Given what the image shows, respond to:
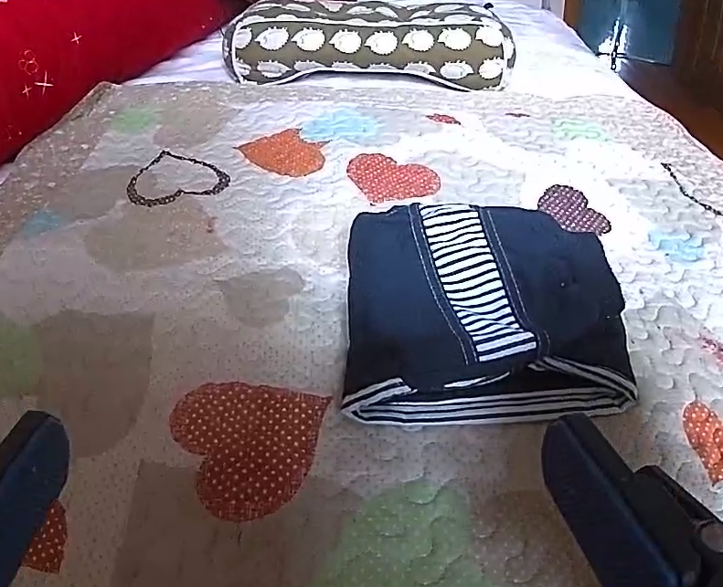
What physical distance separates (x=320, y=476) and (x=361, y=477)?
21mm

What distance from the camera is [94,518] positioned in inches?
9.70

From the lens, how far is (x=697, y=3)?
245.0 centimetres

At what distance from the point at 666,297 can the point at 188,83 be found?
66.2 cm

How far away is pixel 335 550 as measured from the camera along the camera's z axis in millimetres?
247

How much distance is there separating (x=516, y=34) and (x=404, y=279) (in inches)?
37.60

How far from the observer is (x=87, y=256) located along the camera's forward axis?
1.353ft

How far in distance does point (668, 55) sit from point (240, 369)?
3.629m

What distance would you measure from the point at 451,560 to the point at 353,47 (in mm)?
669

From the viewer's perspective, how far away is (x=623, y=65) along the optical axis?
2876mm

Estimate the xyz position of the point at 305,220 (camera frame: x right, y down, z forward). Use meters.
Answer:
(-0.046, -0.061, 0.466)

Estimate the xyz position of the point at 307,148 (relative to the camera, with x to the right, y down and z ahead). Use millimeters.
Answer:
(-56, -153, 576)

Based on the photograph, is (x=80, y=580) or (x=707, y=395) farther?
(x=707, y=395)

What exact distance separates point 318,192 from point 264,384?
0.228 metres

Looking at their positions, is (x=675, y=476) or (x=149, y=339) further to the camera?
(x=149, y=339)

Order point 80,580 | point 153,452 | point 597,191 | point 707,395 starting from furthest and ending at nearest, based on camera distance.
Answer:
point 597,191, point 707,395, point 153,452, point 80,580

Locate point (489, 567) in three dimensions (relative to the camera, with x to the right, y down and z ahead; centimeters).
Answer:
(6.3, 13.0, 24.1)

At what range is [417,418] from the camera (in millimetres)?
305

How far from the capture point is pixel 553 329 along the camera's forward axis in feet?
0.961

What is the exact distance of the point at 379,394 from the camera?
29.2 centimetres

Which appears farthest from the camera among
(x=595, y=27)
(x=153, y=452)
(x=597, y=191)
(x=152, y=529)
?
(x=595, y=27)

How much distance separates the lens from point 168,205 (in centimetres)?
48.5

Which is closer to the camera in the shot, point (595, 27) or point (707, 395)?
point (707, 395)
